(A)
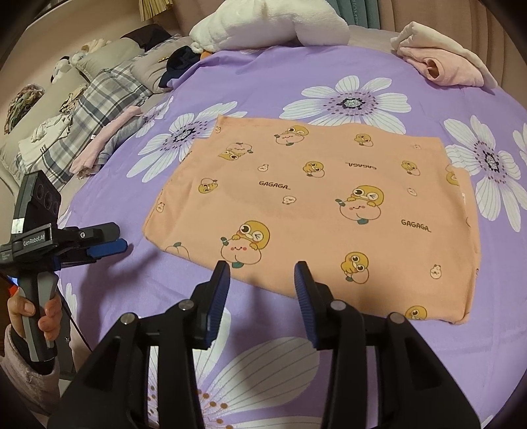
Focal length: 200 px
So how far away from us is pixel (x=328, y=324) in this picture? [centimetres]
7 cm.
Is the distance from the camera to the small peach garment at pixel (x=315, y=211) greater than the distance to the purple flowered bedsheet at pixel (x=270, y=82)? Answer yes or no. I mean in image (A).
No.
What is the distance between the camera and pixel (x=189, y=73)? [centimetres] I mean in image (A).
51 cm.
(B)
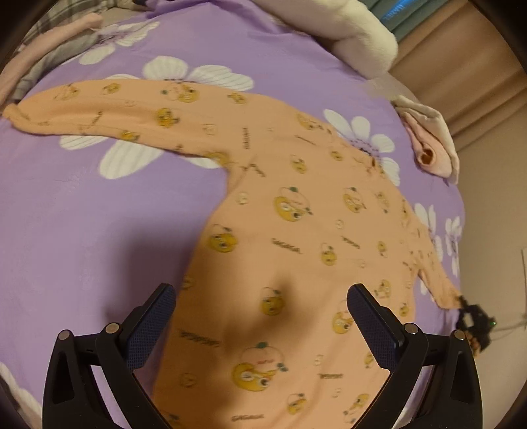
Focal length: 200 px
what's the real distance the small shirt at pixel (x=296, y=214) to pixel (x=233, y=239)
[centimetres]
8 cm.
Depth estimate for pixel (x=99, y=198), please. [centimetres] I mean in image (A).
34 cm.
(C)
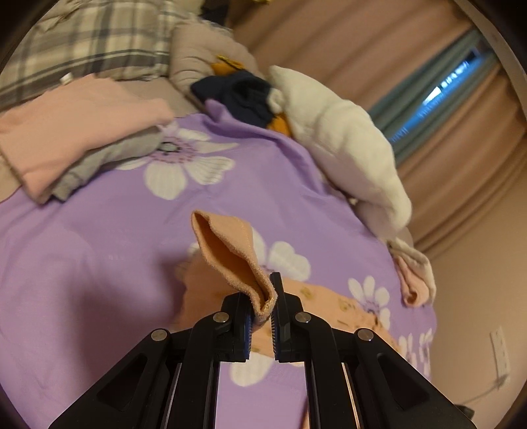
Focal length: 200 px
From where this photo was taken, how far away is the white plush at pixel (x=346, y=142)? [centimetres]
42 cm.
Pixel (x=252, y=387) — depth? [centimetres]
18 cm.
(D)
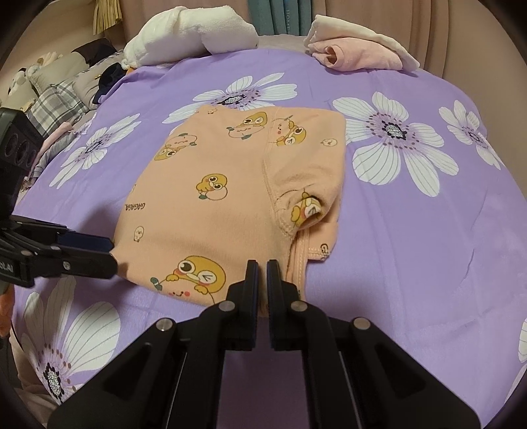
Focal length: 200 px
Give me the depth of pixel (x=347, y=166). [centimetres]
19 cm.
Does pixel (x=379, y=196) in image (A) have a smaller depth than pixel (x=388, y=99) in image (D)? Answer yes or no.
Yes.
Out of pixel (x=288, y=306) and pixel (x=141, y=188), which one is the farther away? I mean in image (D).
Pixel (x=141, y=188).
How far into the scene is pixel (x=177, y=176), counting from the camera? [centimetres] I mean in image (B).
17 cm.
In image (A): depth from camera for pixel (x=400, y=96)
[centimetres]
28 cm.
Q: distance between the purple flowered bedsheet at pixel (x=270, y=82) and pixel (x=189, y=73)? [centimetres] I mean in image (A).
31 cm.
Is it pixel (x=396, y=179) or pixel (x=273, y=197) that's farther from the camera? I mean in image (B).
Pixel (x=396, y=179).
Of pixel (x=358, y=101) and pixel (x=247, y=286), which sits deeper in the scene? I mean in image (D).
Pixel (x=358, y=101).
